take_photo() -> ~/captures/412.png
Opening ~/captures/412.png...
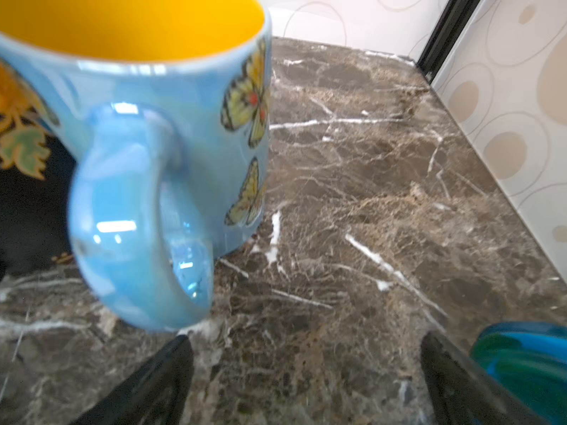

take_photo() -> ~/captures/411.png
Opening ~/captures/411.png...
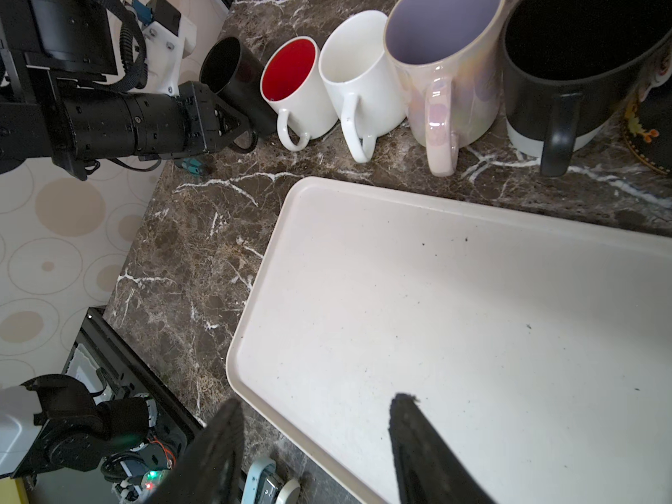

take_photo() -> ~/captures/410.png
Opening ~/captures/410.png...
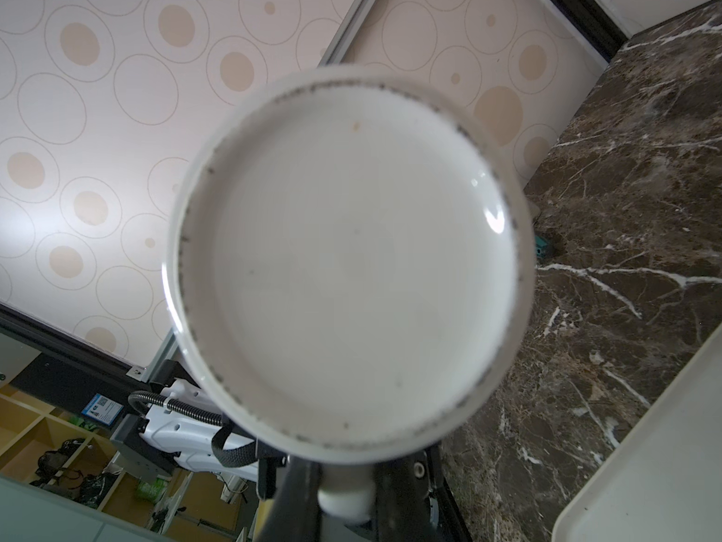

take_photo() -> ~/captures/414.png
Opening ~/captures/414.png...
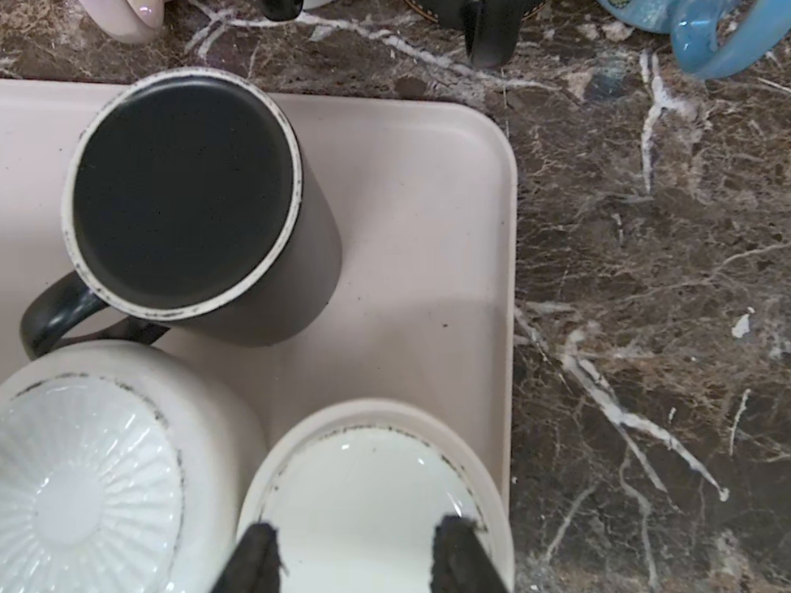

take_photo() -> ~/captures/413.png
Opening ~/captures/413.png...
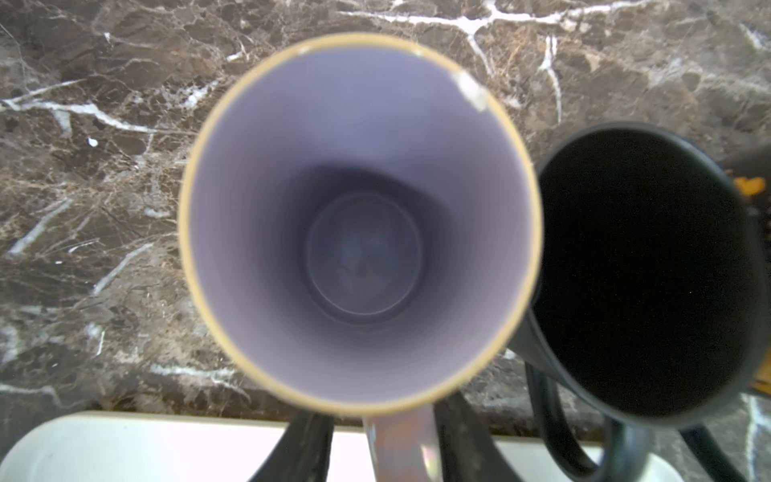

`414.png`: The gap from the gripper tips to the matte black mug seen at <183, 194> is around 115 millimetres.
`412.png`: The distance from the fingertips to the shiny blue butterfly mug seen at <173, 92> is 92 millimetres.
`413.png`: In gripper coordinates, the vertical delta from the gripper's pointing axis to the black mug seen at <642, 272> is 23 millimetres up.
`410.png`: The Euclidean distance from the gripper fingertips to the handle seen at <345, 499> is 24 millimetres.
